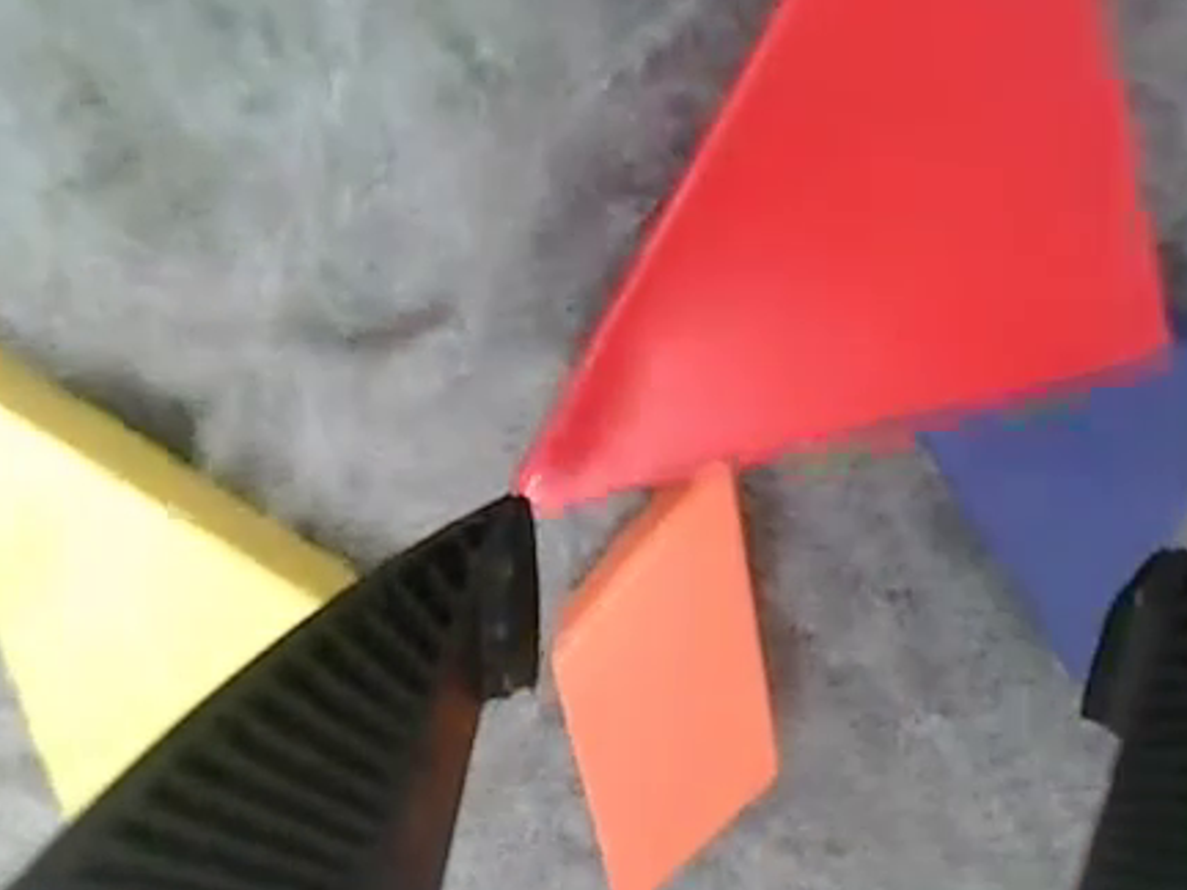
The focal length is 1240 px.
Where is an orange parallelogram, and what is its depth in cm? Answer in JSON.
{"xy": [669, 688], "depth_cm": 15.3}
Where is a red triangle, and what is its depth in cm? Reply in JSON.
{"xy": [910, 210], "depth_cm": 12.3}
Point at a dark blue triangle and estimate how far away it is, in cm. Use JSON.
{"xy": [1103, 468], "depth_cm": 13.7}
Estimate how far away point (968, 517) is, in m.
0.148
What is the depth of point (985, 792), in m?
0.169
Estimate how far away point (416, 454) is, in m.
0.146
